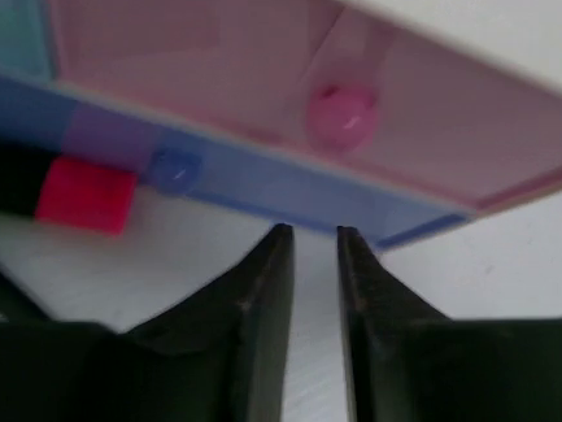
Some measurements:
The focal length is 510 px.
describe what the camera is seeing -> A blurry close-up of a white unit with pink and blue drawer-like fronts with round knobs, a red and black object at the left, and dark gripper fingers at the bottom.
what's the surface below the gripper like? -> It's a plain, pale grey surface.
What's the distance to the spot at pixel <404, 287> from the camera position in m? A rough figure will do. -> 0.09
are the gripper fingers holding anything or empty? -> They look empty, with a gap between the tips.
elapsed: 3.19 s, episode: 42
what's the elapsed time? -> The elapsed time is 3.19 s.
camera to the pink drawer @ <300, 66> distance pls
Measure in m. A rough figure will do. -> 0.12
